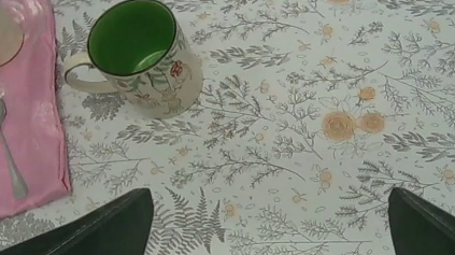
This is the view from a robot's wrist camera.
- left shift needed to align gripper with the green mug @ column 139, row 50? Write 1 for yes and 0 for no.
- 1
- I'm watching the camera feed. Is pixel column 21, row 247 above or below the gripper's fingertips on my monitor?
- below
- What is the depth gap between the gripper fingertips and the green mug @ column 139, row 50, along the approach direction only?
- roughly 338 mm
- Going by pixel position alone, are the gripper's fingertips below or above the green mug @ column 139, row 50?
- below
